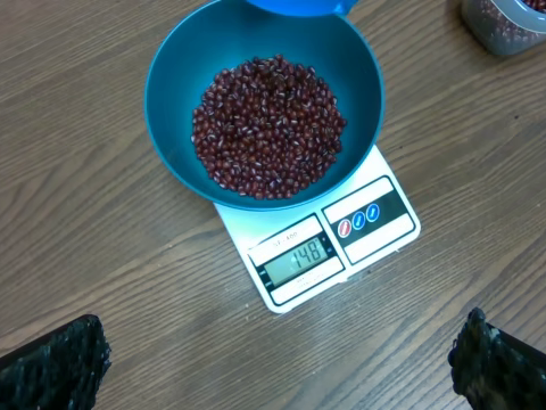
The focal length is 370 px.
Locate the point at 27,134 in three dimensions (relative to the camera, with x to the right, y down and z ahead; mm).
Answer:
(-241, -69, 370)

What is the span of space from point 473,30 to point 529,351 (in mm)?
388

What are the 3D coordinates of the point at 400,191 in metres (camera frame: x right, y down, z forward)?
(0.114, -0.012, 0.326)

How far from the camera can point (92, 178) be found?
358 millimetres

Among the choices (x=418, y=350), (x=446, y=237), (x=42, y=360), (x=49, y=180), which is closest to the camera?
(x=42, y=360)

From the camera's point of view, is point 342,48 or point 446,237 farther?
point 446,237

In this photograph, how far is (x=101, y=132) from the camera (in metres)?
0.368

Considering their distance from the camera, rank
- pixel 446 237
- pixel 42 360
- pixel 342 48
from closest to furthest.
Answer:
pixel 42 360 → pixel 342 48 → pixel 446 237

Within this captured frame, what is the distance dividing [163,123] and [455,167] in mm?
268

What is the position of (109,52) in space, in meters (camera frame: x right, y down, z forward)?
(-0.169, -0.157, 0.387)

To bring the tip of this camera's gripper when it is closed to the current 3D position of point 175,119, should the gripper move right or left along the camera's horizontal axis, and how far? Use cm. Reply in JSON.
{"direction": "left", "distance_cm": 8.0}

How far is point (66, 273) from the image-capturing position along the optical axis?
0.338 metres

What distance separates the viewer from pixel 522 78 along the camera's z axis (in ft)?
1.201

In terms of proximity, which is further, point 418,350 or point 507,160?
point 507,160

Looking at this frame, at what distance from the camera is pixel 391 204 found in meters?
0.325

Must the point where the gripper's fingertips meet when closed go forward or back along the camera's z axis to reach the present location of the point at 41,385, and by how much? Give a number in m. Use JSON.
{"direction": "back", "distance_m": 0.021}

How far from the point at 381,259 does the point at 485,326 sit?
0.825 feet

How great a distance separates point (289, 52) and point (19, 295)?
12.65 inches

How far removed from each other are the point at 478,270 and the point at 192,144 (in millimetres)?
276

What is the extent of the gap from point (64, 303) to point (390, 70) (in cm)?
38.2

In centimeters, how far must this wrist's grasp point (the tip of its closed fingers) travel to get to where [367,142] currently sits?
18.9

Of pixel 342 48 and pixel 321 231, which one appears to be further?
pixel 321 231

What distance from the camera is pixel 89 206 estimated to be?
352 mm

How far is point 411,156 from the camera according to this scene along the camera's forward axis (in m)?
0.352

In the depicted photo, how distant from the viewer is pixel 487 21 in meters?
0.340

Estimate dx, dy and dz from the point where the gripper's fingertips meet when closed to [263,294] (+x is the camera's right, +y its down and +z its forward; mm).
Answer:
(-11, 42, 219)

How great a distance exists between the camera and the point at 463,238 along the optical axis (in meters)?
0.333
